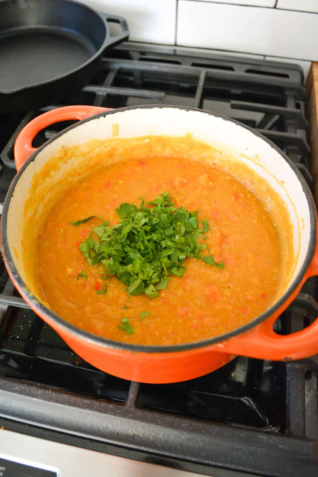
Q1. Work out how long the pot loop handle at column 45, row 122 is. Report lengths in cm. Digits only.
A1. 9.3

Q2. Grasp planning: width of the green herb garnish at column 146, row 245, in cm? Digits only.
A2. 11.3

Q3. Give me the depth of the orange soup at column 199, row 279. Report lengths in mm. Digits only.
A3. 500

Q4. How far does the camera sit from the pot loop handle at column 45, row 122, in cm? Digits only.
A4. 50.5

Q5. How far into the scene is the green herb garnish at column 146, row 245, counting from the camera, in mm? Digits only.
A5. 494

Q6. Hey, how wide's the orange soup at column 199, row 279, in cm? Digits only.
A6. 22.2

